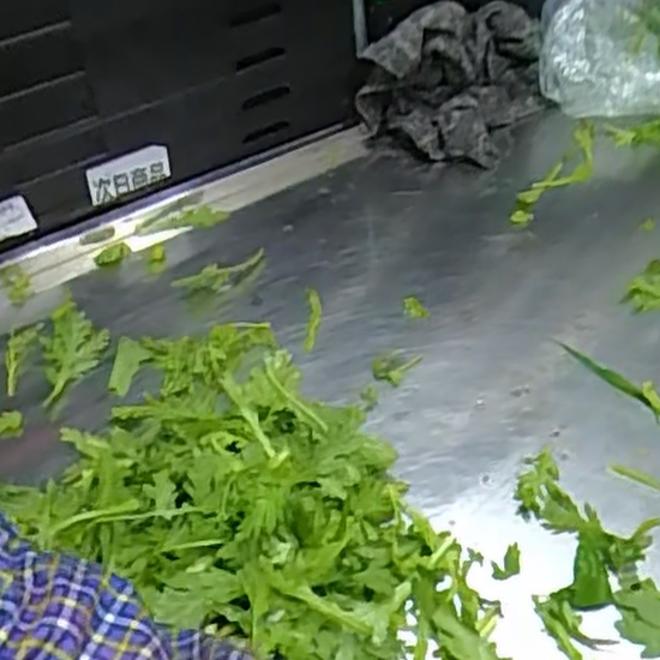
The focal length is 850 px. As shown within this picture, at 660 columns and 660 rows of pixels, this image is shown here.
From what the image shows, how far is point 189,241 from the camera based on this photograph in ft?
2.602

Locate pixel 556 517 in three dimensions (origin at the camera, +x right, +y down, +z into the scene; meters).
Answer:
(0.143, 0.118, 0.525)

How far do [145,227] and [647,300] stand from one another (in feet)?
1.448

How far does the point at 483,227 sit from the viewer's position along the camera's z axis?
2.492ft

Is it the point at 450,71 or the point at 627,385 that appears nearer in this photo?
the point at 627,385

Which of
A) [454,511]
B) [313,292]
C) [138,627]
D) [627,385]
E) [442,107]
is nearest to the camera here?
[138,627]

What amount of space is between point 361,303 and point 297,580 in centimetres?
28.7

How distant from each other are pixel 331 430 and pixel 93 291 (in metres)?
0.309

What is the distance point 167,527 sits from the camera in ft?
1.609

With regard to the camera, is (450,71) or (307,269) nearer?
(307,269)

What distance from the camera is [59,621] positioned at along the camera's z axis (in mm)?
299

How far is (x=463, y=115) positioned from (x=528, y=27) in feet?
0.461

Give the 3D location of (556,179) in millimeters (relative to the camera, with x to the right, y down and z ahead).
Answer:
(215, -143, 804)

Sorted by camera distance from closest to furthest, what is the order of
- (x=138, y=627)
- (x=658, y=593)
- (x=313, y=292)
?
(x=138, y=627)
(x=658, y=593)
(x=313, y=292)

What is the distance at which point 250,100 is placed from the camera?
82.6cm

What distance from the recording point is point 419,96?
2.799ft

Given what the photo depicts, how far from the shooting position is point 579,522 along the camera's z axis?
0.518m

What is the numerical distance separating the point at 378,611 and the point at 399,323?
10.39 inches

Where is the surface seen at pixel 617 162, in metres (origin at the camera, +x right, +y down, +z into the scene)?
(0.288, -0.167, 0.844)

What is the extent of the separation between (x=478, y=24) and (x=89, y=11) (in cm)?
38.8

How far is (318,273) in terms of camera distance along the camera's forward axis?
2.390 ft

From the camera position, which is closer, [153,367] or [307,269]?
[153,367]

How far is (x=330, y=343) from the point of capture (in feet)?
2.186
